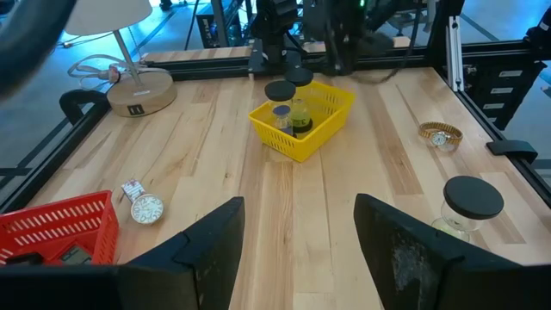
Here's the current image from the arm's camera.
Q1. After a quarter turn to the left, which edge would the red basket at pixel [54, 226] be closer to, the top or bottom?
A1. bottom

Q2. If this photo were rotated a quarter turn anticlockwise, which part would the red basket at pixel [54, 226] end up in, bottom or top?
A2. bottom

